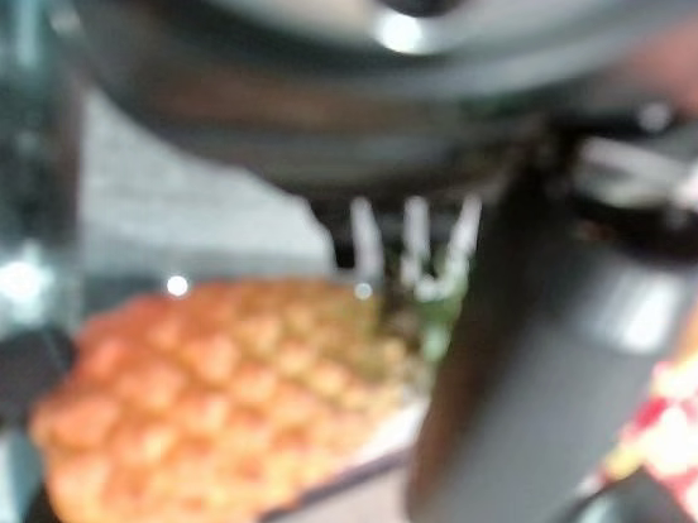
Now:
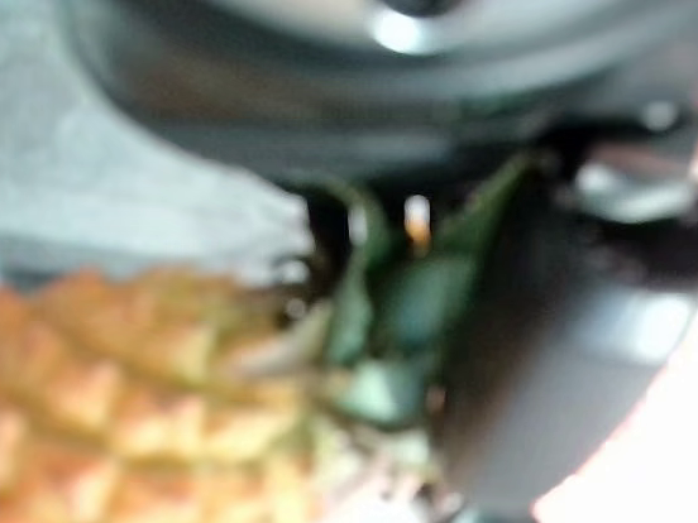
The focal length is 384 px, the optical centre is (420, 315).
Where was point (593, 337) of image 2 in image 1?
on the gripper
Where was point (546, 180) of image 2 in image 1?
on the gripper
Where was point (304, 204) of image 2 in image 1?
on the gripper
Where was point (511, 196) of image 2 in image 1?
on the gripper
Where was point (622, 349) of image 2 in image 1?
on the gripper
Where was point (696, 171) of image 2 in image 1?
on the gripper
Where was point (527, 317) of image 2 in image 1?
on the gripper
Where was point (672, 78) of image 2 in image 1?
on the gripper
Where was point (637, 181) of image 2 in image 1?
on the gripper
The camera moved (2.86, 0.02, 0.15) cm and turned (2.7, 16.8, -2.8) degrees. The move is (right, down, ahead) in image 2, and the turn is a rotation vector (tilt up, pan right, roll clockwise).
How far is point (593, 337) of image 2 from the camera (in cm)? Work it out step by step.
Same point in image 1: it moves with the camera, so can't triangulate
Estimated depth ~ 5.4 cm
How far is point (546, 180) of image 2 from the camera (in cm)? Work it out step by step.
Same point in image 1: it moves with the camera, so can't triangulate
Estimated depth ~ 5.7 cm
